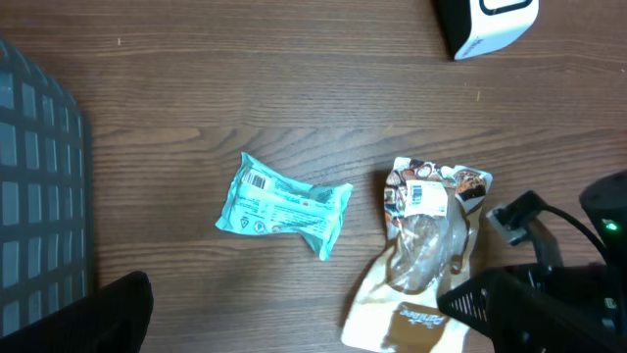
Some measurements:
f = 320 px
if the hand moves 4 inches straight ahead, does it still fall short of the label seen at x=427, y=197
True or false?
true
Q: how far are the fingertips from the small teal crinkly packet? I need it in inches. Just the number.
9.3
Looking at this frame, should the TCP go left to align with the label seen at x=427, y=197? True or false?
false
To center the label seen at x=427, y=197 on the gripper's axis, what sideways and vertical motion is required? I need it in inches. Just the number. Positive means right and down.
[4.9, 4.1]
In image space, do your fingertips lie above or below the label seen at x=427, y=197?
below
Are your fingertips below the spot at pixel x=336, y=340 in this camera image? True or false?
false
